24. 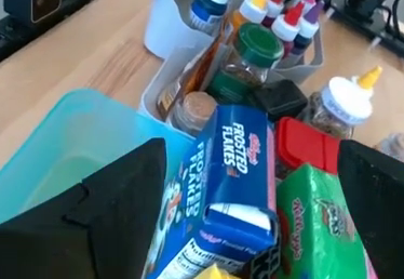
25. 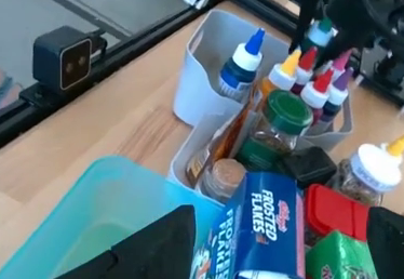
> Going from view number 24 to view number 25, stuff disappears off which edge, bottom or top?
bottom
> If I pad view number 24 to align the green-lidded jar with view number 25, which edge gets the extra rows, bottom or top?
top
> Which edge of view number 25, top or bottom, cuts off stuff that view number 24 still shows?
bottom
